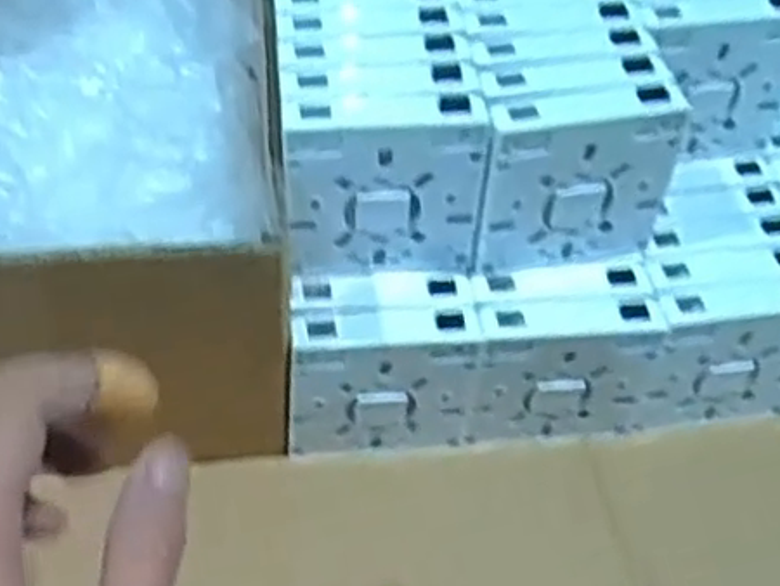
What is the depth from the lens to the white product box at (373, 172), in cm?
46.5
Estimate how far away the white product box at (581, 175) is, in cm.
47.1
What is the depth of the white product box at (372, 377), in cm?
49.5
